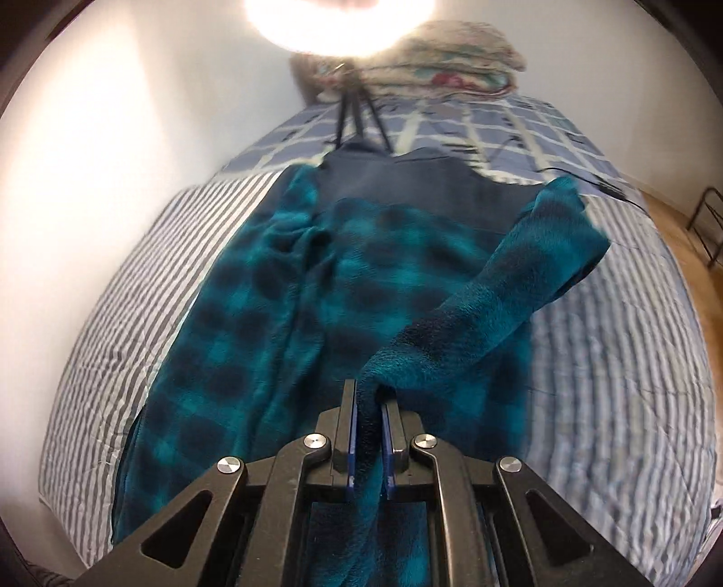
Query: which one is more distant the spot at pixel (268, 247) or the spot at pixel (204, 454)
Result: the spot at pixel (268, 247)
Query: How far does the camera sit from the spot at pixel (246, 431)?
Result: about 16.9 cm
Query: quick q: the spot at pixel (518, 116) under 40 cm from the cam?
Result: nope
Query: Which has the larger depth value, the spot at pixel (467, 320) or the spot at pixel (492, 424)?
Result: the spot at pixel (492, 424)
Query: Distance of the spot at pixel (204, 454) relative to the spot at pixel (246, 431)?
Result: about 4.2 cm
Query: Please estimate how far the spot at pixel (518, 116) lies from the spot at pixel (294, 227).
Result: about 77.7 cm
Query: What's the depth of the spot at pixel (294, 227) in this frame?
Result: about 28.0 cm
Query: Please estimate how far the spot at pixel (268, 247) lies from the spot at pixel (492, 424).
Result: about 25.4 cm
